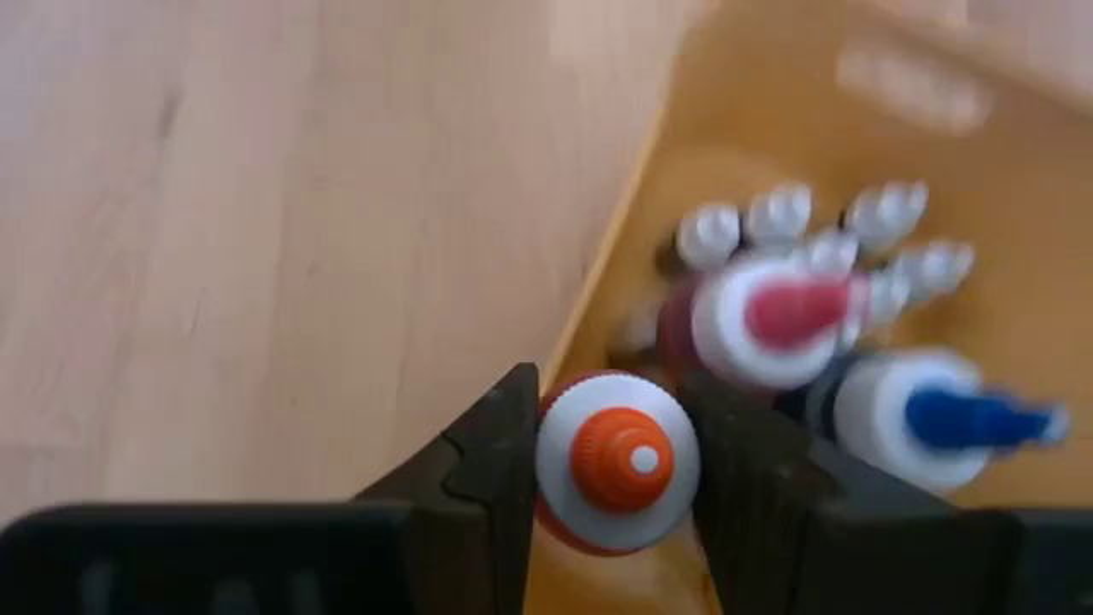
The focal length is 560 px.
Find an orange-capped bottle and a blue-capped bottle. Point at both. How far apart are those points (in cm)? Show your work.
Orange-capped bottle: pixel (615, 462), depth ≈ 8.1 cm
Blue-capped bottle: pixel (931, 410), depth ≈ 10.2 cm
Gap across the image ≈ 6.2 cm
Depth gap = 10.2 - 8.1 = 2.1 cm
Straight-line distance = √(gap across the image² + depth gap²) = √(6.2² + 2.1²) = 6.5 cm
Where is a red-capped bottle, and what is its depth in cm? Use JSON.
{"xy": [772, 320], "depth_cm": 10.9}
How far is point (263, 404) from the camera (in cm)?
19.4
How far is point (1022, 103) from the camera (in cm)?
15.9
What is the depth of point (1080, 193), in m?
0.16
